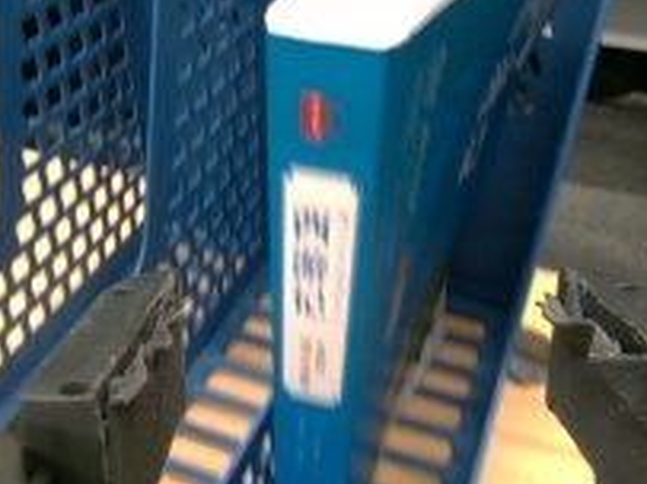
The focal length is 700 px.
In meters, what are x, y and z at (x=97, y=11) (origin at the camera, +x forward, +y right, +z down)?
(0.379, -0.123, -0.126)

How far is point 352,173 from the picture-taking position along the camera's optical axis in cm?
17.6

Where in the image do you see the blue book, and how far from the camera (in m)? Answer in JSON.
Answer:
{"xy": [355, 234], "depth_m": 0.187}

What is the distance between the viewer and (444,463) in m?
0.344

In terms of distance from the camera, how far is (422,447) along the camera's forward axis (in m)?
0.351

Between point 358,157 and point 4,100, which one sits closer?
point 358,157

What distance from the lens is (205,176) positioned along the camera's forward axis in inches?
13.76

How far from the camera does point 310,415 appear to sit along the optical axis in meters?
0.238

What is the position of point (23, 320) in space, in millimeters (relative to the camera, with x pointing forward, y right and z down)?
(359, -158, 41)

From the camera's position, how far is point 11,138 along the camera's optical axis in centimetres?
34.1

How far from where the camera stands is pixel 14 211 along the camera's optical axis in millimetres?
345

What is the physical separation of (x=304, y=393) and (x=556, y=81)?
21.1 cm

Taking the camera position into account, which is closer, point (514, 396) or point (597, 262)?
point (514, 396)

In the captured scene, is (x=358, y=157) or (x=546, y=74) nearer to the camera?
(x=358, y=157)

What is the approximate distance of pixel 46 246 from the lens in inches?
17.22

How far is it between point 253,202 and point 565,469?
8.80 inches

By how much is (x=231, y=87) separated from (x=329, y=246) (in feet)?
0.606

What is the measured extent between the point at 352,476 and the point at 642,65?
192.7 centimetres
